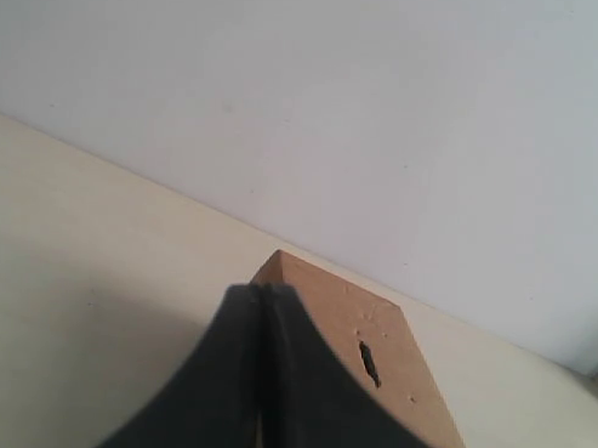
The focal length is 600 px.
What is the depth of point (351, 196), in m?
0.75
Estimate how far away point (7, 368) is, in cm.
39.1
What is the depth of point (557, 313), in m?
0.89
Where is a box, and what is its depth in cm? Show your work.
Pixel: (409, 391)
Edges: (279, 250), (451, 415)
Size in the image = sqrt((451 - 279)^2 + (415 - 250)^2) = 238 px
Real size ≈ 17.5 cm
Depth = focal length * real size / size in the image = 600 * 17.5 / 238 = 44.1 cm
